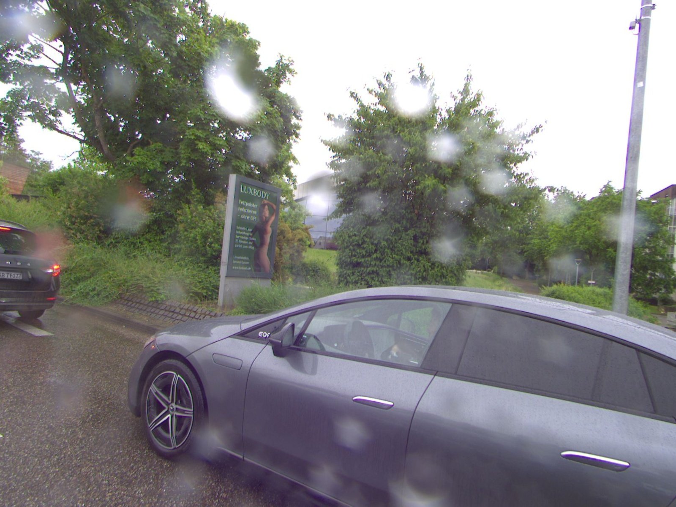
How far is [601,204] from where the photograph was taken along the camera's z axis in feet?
127

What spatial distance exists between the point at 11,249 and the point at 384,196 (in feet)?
19.0

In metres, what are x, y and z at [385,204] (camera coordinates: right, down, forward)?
(0.98, -0.97, 8.65)

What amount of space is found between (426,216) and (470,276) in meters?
1.45

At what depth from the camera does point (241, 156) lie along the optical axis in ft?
36.8

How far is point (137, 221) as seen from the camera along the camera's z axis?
1055 centimetres

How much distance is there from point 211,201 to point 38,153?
7458cm

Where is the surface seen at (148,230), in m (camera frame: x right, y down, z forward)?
(-4.89, -0.57, 10.76)

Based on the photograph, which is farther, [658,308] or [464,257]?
[658,308]

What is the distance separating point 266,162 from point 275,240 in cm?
515

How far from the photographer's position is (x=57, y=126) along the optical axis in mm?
14932

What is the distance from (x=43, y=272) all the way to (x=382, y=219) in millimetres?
5335

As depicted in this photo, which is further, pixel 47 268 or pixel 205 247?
pixel 205 247

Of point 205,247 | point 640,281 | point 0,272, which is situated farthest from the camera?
point 640,281

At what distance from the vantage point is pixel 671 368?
1.72 m

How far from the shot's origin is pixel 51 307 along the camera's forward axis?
6.28m

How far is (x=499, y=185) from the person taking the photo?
6.83 meters

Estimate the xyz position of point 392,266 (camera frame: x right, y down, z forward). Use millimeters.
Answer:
(950, 219, 7256)

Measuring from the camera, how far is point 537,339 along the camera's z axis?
2.03 meters

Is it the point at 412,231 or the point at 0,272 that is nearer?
the point at 0,272

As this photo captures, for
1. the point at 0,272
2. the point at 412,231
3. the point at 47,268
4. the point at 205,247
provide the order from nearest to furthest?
the point at 0,272
the point at 47,268
the point at 412,231
the point at 205,247

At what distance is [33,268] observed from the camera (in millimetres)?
5888

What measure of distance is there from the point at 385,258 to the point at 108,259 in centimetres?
646
